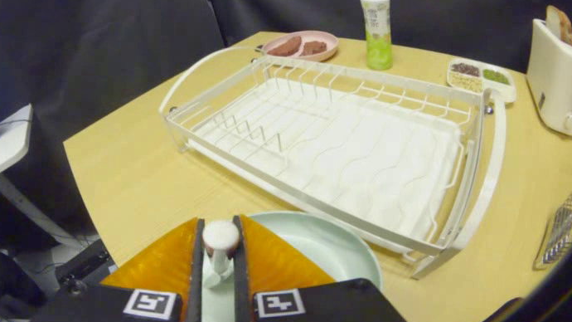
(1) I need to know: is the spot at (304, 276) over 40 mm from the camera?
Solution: yep
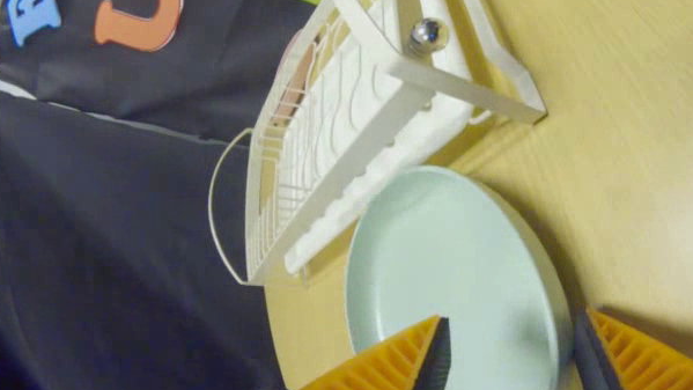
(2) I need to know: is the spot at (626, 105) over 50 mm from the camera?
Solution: yep
